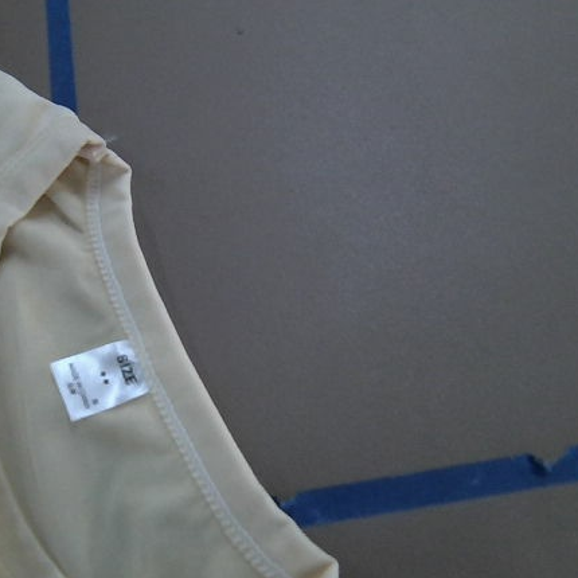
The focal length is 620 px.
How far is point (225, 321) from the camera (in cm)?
20.7
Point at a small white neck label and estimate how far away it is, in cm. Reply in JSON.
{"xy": [100, 378], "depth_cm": 19.6}
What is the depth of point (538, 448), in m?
0.18
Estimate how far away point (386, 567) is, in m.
0.17
